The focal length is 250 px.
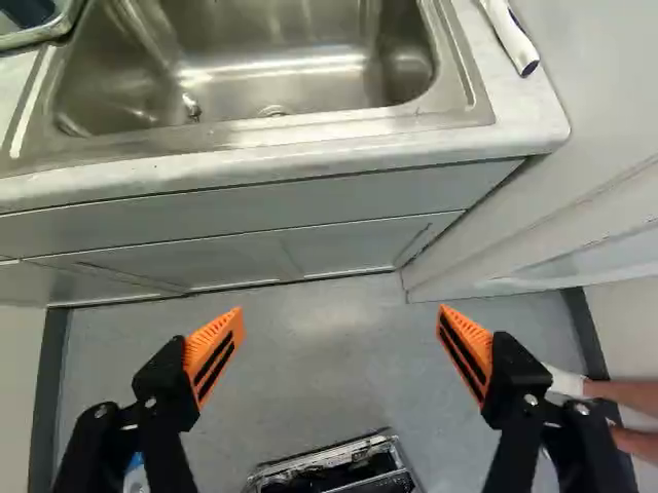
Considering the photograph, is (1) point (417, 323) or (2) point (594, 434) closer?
(2) point (594, 434)

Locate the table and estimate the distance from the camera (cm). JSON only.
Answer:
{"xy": [153, 175], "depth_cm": 29.0}

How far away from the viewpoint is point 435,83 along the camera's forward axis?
31.5 centimetres

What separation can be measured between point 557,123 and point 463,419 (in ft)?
3.693

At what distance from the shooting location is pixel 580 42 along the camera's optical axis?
0.869 feet

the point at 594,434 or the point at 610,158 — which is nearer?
the point at 594,434

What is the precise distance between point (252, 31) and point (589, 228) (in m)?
0.726

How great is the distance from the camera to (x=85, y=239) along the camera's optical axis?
1.374 feet

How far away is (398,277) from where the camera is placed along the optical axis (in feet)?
3.788

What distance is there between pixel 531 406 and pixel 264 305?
3.659 ft

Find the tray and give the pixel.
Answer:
(48,36)

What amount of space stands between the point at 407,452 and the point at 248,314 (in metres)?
0.871

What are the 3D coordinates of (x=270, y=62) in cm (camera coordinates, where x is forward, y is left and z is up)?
(58.5, 16.2, 46.5)

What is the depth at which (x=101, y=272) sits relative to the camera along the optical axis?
619 mm

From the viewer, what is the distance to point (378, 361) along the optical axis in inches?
41.66

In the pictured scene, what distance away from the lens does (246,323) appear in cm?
110.2

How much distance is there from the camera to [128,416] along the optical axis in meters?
0.101

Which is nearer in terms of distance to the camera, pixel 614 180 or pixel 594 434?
pixel 594 434

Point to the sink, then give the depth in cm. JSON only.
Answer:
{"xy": [278, 62], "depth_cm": 58.7}

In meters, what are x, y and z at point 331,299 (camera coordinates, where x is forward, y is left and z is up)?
(1.129, 0.032, -0.201)
